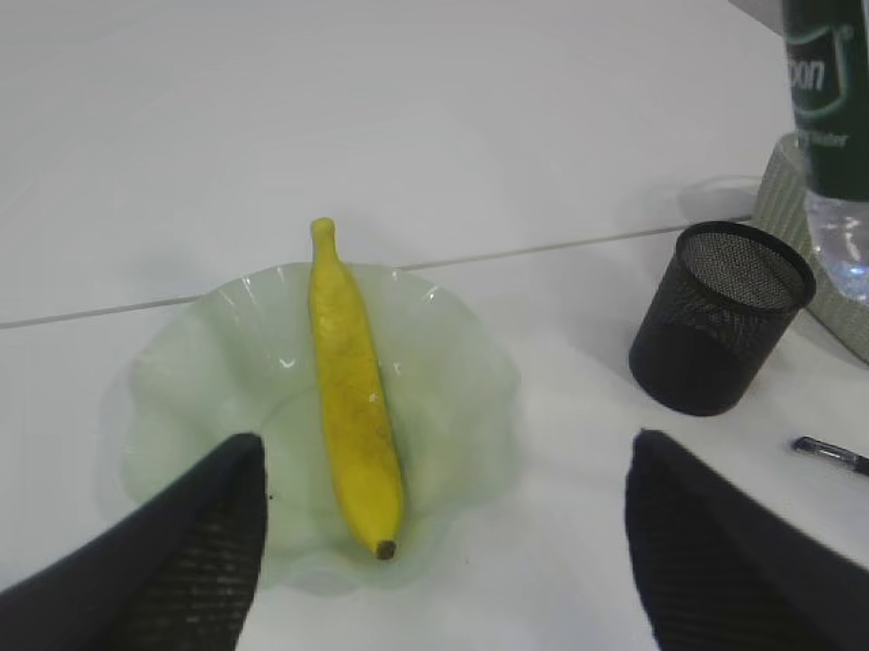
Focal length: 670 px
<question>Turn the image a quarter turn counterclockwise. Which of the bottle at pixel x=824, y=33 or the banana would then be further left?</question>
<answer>the bottle</answer>
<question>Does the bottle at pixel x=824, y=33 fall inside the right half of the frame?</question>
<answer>yes</answer>
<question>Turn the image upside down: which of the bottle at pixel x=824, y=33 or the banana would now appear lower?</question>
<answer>the bottle</answer>
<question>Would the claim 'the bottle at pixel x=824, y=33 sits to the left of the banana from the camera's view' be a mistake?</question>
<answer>yes</answer>
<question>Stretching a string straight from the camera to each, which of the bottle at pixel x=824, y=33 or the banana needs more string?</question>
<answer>the banana</answer>
